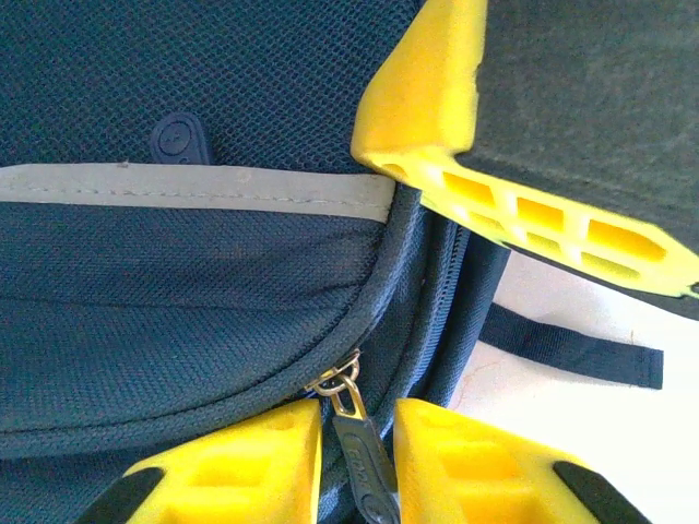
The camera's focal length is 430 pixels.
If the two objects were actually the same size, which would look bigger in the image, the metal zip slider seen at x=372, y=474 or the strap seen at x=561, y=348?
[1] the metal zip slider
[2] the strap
[1]
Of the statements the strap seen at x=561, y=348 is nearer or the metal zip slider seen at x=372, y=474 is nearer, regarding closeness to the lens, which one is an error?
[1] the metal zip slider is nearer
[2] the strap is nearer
[2]
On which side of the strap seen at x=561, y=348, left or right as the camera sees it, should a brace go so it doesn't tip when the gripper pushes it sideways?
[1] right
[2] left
[1]
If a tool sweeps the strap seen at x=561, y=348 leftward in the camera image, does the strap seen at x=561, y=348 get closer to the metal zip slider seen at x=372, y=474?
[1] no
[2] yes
[2]
